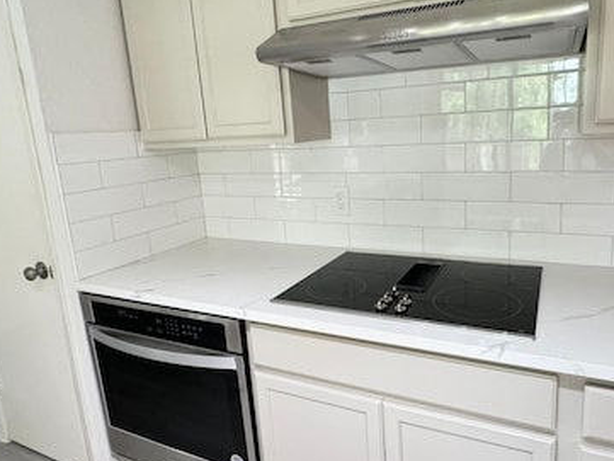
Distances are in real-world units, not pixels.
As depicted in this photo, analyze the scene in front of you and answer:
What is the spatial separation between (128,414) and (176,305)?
649mm

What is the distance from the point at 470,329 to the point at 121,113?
5.43 feet

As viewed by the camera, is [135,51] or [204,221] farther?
[204,221]

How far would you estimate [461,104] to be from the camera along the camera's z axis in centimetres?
155

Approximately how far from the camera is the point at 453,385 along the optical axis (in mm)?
1136

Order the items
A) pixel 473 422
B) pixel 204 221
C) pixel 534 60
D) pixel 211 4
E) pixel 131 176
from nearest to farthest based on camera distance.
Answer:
1. pixel 473 422
2. pixel 534 60
3. pixel 211 4
4. pixel 131 176
5. pixel 204 221

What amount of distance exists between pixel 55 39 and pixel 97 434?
1.61 meters

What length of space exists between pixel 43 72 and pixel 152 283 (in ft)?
2.82

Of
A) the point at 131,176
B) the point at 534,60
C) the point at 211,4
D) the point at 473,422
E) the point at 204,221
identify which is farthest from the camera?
the point at 204,221

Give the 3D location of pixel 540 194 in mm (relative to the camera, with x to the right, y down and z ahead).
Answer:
(833, -129, 1485)

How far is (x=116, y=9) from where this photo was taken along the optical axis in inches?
75.6

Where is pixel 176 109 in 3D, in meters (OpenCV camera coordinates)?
(-0.52, -0.50, 1.86)

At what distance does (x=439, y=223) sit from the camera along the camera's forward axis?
1703 millimetres

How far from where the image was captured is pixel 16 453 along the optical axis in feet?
7.82

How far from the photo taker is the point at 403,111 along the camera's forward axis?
1.67m

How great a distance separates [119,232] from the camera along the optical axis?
1.98m

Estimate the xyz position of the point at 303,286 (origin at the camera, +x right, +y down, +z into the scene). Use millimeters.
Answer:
(1, 188, 1542)

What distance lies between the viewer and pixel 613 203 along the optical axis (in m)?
1.38

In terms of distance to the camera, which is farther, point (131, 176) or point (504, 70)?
point (131, 176)

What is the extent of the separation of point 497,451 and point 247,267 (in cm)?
109

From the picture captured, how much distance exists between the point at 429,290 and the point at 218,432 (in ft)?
2.96

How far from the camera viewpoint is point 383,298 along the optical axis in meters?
1.35
